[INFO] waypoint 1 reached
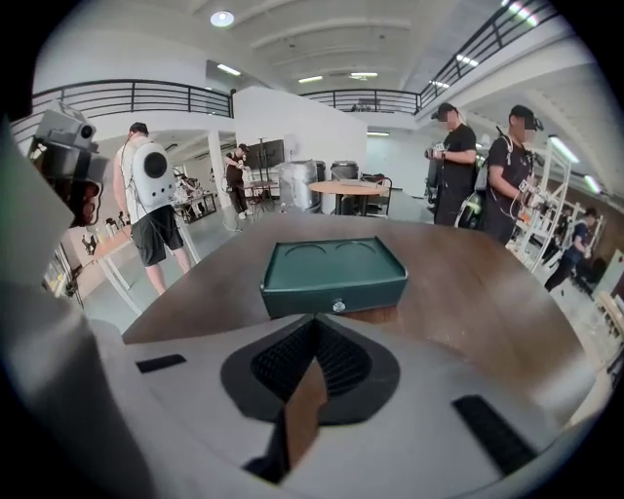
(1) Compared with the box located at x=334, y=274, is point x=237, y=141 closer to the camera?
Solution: No
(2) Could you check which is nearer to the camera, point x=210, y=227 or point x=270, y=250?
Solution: Point x=270, y=250
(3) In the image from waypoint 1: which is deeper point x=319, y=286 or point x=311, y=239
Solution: Point x=311, y=239
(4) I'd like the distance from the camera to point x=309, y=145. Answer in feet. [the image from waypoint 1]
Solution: 11.5 ft
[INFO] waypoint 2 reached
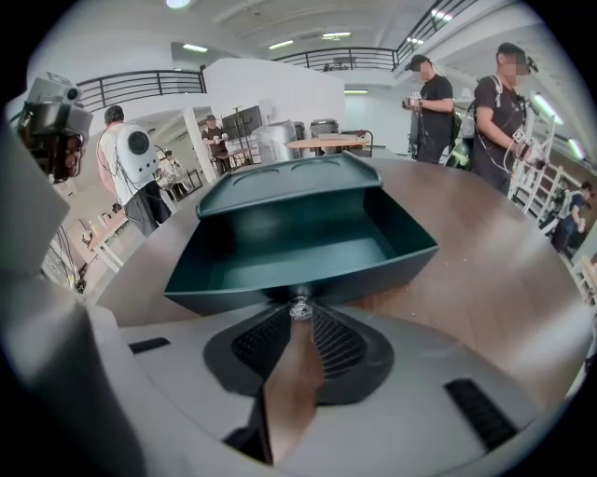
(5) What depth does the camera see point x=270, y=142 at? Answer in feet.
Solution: 7.3 ft
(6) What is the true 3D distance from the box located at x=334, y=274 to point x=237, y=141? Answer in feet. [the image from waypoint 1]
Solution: 18.5 ft
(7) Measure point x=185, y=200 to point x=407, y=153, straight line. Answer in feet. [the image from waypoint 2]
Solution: 25.2 ft
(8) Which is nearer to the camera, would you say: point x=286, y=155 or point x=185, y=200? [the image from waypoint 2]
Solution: Point x=286, y=155
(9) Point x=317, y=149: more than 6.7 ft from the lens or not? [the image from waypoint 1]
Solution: Yes
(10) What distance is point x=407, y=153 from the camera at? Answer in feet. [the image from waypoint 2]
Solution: 14.0 ft
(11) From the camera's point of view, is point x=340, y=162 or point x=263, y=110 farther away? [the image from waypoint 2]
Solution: Point x=263, y=110
